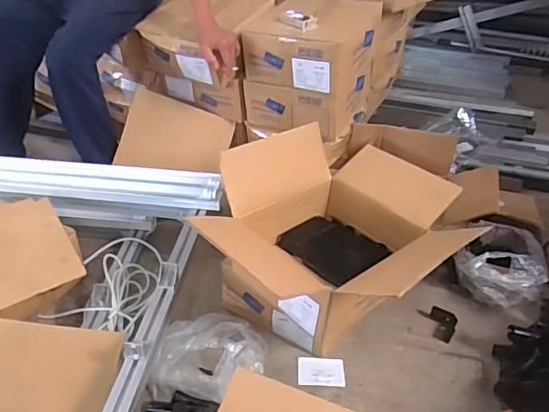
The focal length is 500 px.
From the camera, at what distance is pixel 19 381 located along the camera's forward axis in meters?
0.88

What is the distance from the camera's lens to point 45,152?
5.958 ft

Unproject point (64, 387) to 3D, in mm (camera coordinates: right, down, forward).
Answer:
(-371, 320, 875)

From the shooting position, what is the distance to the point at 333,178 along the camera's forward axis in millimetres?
1216

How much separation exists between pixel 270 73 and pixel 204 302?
24.54 inches

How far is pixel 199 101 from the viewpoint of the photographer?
4.846ft

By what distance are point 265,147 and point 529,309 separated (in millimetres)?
745

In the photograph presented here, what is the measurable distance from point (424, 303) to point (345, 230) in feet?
0.83

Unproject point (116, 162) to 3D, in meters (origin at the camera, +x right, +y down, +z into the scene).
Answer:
(-0.457, -0.126, 1.437)

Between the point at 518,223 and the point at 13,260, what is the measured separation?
1.34m

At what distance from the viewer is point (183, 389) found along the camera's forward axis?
0.93m

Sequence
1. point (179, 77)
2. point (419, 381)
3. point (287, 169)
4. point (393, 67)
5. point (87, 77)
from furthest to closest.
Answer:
1. point (393, 67)
2. point (179, 77)
3. point (87, 77)
4. point (287, 169)
5. point (419, 381)

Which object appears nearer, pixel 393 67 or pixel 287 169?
pixel 287 169

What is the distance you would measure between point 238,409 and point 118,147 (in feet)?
3.00

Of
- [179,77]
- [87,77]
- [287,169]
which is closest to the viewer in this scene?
[287,169]

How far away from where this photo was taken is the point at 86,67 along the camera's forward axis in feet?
4.40

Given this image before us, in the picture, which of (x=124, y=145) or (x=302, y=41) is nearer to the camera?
(x=302, y=41)

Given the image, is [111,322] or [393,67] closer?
[111,322]

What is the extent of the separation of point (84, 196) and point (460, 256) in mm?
970

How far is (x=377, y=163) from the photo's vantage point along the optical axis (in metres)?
1.22

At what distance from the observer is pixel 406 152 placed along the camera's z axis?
1.47 m

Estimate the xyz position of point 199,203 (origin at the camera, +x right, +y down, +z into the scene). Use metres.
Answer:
(-0.191, -0.007, 1.270)

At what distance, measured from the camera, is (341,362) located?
1.04m
